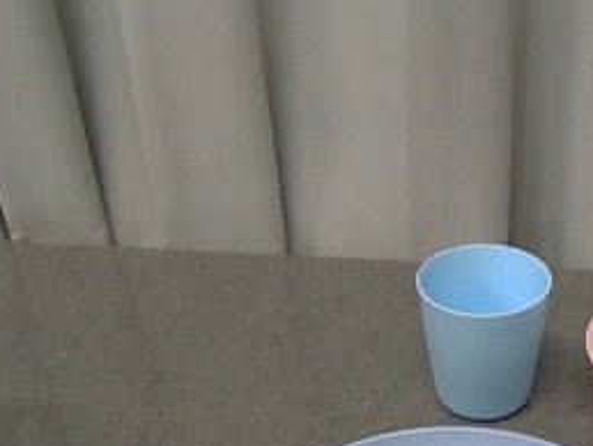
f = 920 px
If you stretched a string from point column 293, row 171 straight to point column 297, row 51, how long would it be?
Approx. 9.4 cm
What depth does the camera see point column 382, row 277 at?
Approx. 68.1 cm
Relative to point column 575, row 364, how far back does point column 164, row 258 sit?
Approx. 17.0 cm
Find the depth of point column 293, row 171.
Approx. 70.2 cm
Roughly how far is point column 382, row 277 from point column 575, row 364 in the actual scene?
Approx. 17.0 cm
